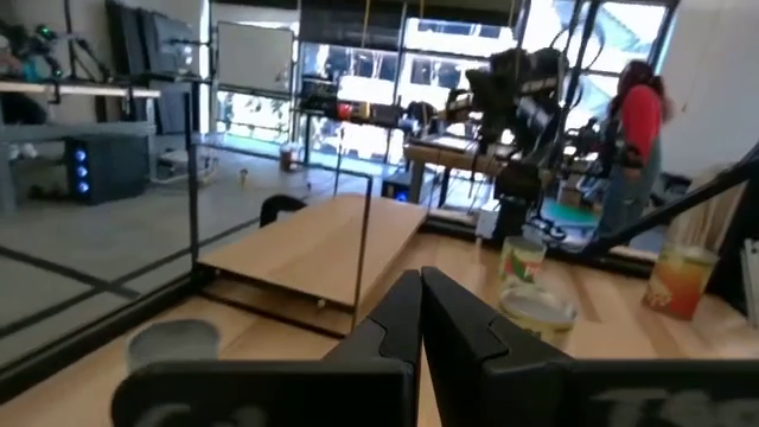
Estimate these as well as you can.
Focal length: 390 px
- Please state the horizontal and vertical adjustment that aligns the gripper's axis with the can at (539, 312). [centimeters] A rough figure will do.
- 12 centimeters right; 13 centimeters down.
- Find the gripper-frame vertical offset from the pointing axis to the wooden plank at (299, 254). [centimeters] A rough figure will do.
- 16 centimeters down.
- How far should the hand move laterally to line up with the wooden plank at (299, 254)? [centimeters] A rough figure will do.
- 12 centimeters left.
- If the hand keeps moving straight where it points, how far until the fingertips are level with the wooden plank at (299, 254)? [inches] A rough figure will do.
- 14 inches.
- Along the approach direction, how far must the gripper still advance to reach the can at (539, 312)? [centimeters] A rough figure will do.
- 18 centimeters.
